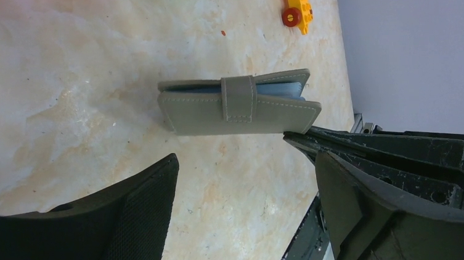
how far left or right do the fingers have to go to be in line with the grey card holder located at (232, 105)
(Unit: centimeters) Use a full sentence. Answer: In the left-right direction, the grey card holder located at (232, 105) is displaced from the claw by 1.2 centimetres left.
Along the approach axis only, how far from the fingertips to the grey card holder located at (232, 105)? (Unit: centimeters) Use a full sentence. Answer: For the fingertips to be even with the grey card holder located at (232, 105), the arm must advance 3.7 centimetres.
